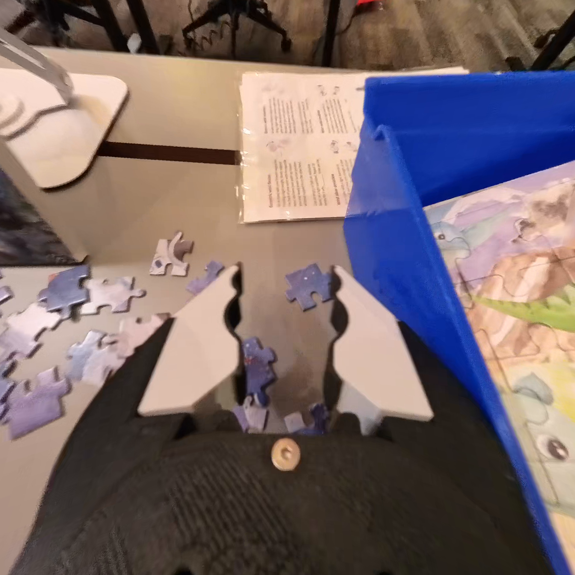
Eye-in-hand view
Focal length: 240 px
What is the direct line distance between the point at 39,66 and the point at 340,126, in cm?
approx 28.3 cm
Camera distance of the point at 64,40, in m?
The depth is 1.505 m.
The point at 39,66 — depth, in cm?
Close to 21.6 cm.
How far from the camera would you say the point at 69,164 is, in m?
It's roughly 0.221 m from the lens.
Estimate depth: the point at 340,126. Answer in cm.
Around 25.9 cm.
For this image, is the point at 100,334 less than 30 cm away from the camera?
Yep.
